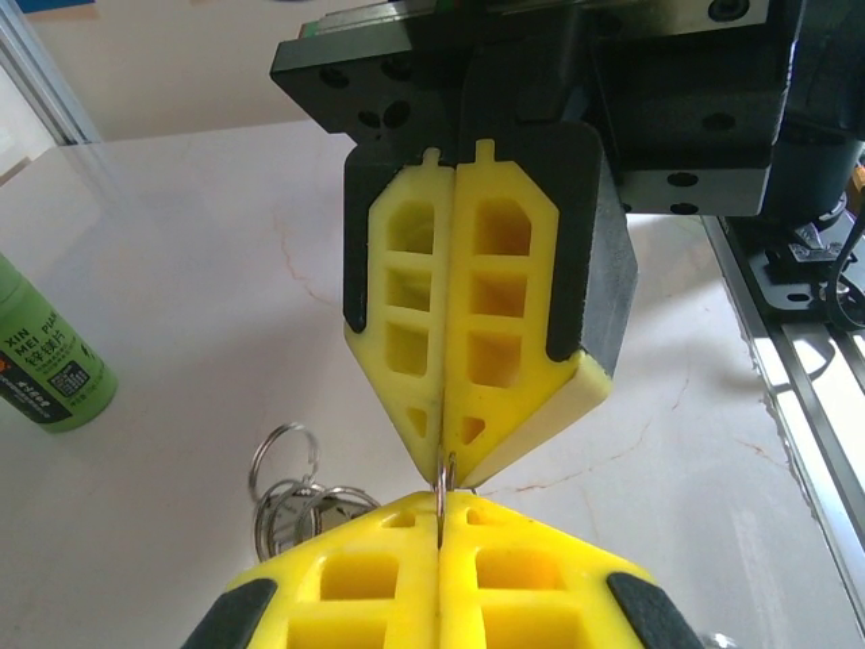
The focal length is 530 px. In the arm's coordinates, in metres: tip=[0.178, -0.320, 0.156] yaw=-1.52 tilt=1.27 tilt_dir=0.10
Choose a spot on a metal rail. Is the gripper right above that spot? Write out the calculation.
Metal rail: pixel (798, 379)
Where the gripper would land: below the picture
Error right in the picture ≈ 0.160 m
Error up in the picture ≈ 0.131 m
Picture right, in the arm's axes = (cos(yaw), sin(yaw)) = (cos(-1.52), sin(-1.52)) = (0.051, -0.999)
Picture up, in the arm's axes = (-sin(yaw), cos(yaw)) = (0.999, 0.051)
Move = error right × picture right + error up × picture up = 0.160 × (0.051, -0.999) + 0.131 × (0.999, 0.051) = (0.139, -0.153) m
Goal = tip + move = (0.178, -0.320) + (0.139, -0.153) = (0.317, -0.473) m
Length of the move = √(0.139² + (-0.153)²) = 0.207 m
Lined up (within 0.02 m)? 0.207 ≥ 0.02, so no
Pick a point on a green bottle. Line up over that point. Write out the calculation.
Green bottle: pixel (42, 357)
Where the gripper would land: below the picture
Error right in the picture ≈ -0.232 m
Error up in the picture ≈ 0.152 m
Picture right, in the arm's axes = (cos(yaw), sin(yaw)) = (cos(-1.52), sin(-1.52)) = (0.051, -0.999)
Picture up, in the arm's axes = (-sin(yaw), cos(yaw)) = (0.999, 0.051)
Move = error right × picture right + error up × picture up = -0.232 × (0.051, -0.999) + 0.152 × (0.999, 0.051) = (0.140, 0.240) m
Goal = tip + move = (0.178, -0.320) + (0.140, 0.240) = (0.318, -0.080) m
Length of the move = √(0.140² + 0.240²) = 0.278 m
Lined up already (within 0.02 m)? 0.278 ≥ 0.02, so no
